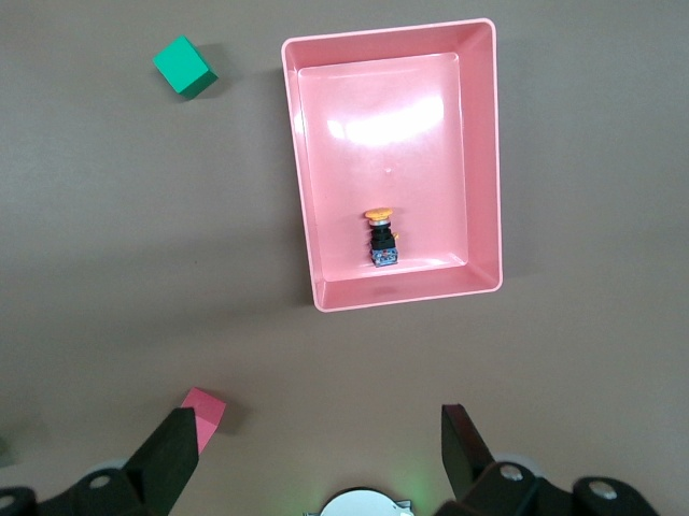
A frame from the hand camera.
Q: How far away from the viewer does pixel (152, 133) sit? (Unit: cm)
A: 56.0 cm.
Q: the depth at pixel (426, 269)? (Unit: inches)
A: 24.4 in.
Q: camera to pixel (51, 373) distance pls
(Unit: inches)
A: 25.2 in.
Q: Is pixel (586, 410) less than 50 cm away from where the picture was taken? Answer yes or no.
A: No.
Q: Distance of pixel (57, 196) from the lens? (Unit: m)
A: 0.575 m.
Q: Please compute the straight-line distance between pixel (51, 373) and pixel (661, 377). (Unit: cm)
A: 98.6 cm.
